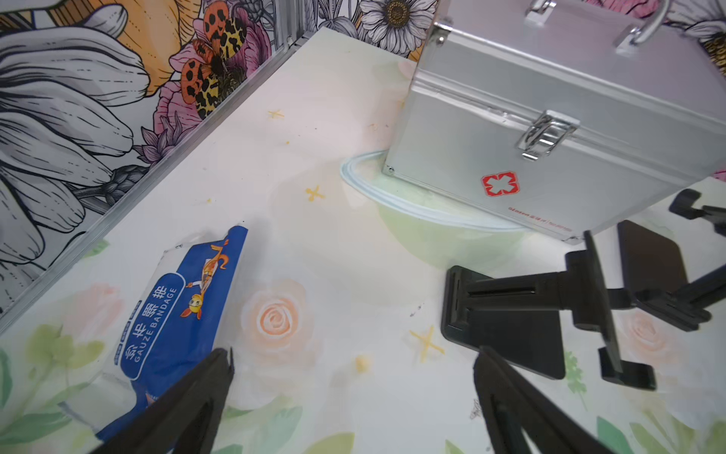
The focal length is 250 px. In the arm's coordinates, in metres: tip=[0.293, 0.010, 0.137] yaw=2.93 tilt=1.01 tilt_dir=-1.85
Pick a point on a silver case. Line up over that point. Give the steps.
Silver case: at (500, 70)
Going straight down, the gripper lands at: (336, 373)
Offset right in the image ≈ 0.112 m
Offset up in the image ≈ 0.188 m
Image right, in the arm's axes = (cos(yaw), sin(yaw)) = (cos(2.93), sin(2.93)) = (-0.978, 0.210)
Image up, in the arm's axes = (-sin(yaw), cos(yaw)) = (-0.210, -0.978)
Move = offset right × image right + offset up × image up = 0.112 × (-0.978, 0.210) + 0.188 × (-0.210, -0.978) = (-0.149, -0.160) m
Goal = tip + move = (0.293, 0.010) + (-0.149, -0.160) = (0.144, -0.150) m
Length of the move = √((-0.149)² + (-0.160)²) = 0.219 m
Lined up before the move (within 0.02 m)? 0.219 ≥ 0.02, so no
